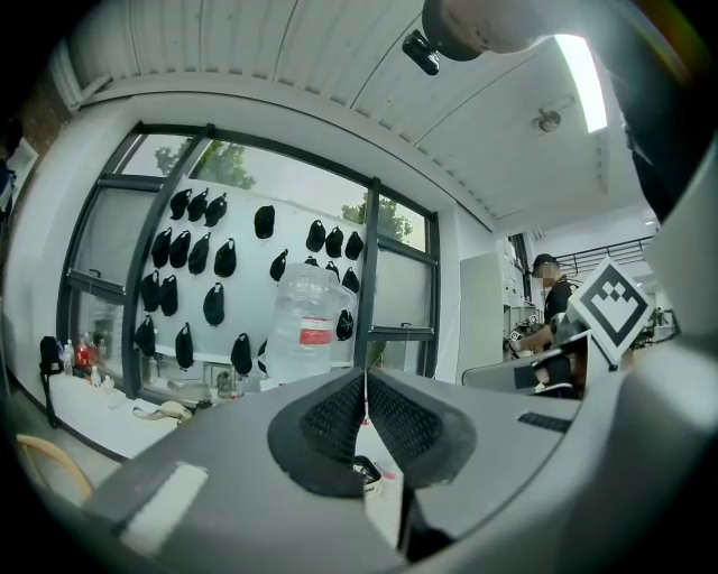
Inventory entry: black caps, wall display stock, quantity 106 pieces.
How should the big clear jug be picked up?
Firmly, keeping it upright, without squeezing too hard.
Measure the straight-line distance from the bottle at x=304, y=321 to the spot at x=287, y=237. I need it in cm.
83.9 centimetres
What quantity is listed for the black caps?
106 pieces
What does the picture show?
A fisheye view past dark gripper fingers shows a large clear water jug, with black caps hanging in front of a window and a person working on the right.
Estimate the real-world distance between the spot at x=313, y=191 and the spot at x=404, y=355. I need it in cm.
179.1 centimetres
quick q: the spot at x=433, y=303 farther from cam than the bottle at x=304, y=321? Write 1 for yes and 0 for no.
1
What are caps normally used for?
They are worn on the head, often to keep the sun out of the eyes.
